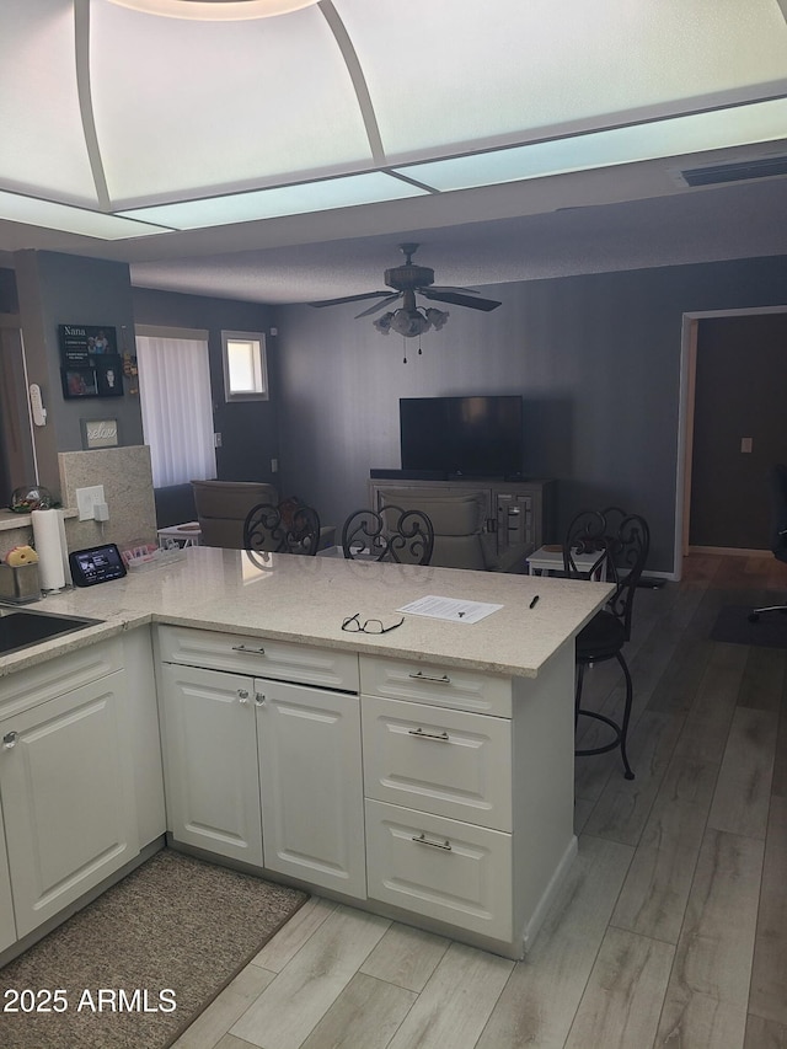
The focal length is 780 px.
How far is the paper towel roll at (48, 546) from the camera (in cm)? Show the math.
Edge pixels: (46, 509), (55, 592)
Physical span: about 30.6 cm
Span in the image = sqrt((55 - 46)^2 + (592 - 509)^2) = 83 px
Distance from the camera = focal length * physical span / span in the image = 780 * 30.6 / 83 = 287.6 cm
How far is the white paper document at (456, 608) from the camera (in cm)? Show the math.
Edge pixels: (398, 612), (501, 606)
Physical span: about 32.8 cm
Span in the image = sqrt((501 - 398)^2 + (612 - 606)^2) = 103 px
Distance from the camera = focal length * physical span / span in the image = 780 * 32.8 / 103 = 248.4 cm
